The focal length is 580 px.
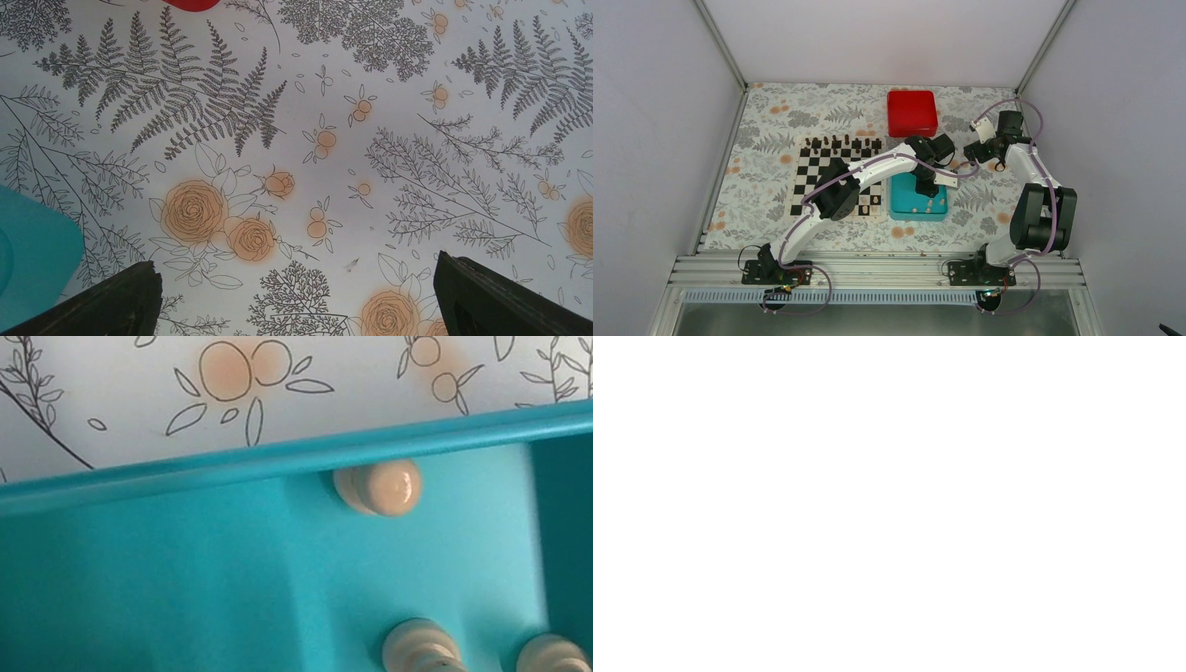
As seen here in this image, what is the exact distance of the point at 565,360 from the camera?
0.415ft

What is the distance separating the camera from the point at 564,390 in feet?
0.417

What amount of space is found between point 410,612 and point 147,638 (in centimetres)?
5.9

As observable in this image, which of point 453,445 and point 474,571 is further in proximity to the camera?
point 474,571

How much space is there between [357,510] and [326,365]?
3.2cm

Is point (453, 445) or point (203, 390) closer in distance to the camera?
point (453, 445)

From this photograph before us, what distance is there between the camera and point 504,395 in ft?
0.416

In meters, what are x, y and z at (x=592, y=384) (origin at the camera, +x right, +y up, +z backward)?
(0.066, 0.027, -0.127)

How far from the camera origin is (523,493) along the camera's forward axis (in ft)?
0.416

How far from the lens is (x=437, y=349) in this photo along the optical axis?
0.125 meters

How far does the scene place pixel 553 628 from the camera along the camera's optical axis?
131 millimetres

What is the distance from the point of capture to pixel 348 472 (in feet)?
0.372

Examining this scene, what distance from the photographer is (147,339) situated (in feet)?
0.401

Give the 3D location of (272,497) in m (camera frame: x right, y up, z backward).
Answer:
(-0.005, 0.001, -0.125)

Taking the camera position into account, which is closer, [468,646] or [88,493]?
[88,493]

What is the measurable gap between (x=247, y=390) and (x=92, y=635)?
6.3 cm

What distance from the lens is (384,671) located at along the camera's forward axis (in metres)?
0.129

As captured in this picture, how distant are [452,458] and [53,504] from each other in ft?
0.279

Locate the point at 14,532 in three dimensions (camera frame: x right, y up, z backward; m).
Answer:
(-0.061, -0.006, -0.123)

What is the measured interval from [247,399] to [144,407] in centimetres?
2.2

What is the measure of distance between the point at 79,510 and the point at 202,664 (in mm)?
43
